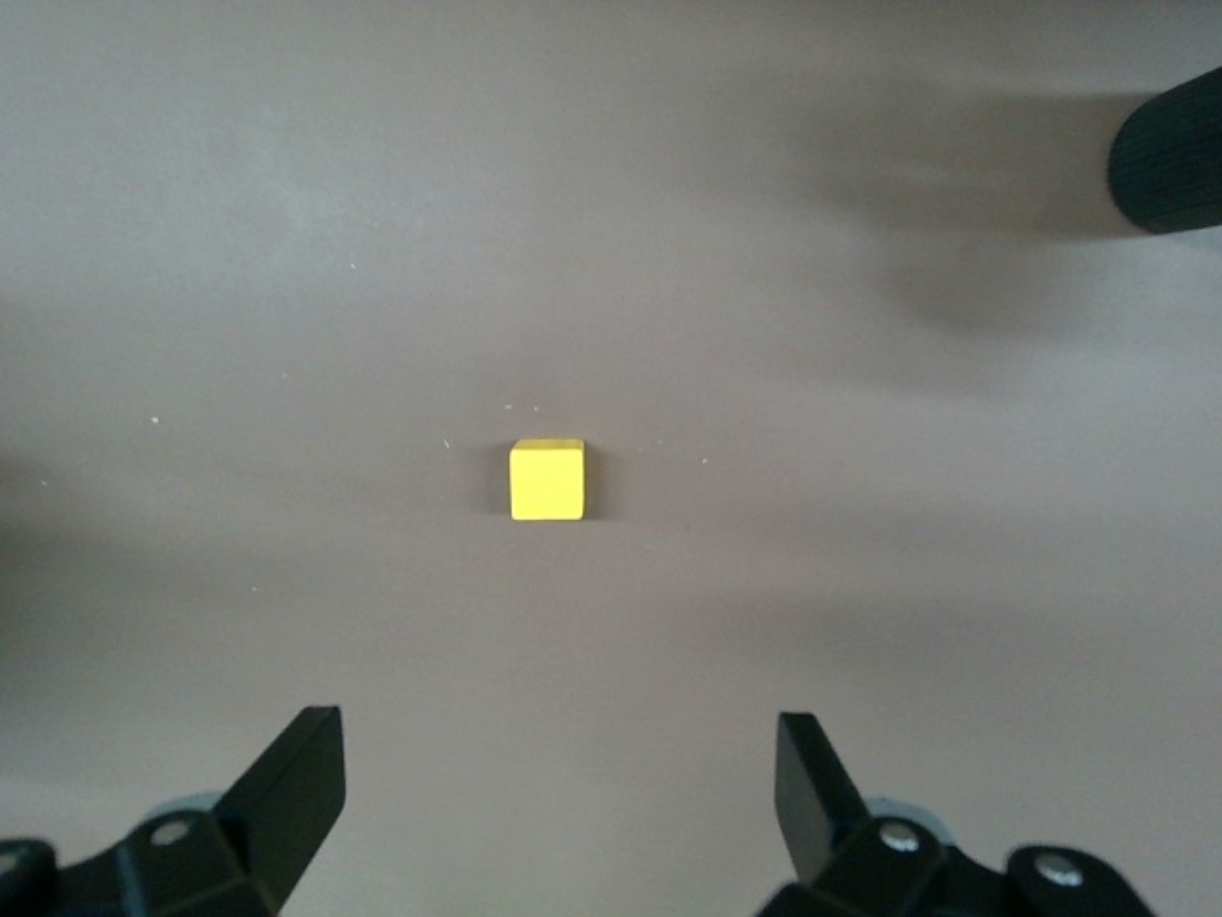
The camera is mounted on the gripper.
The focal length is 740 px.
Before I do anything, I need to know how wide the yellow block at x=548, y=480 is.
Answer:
5.4 cm
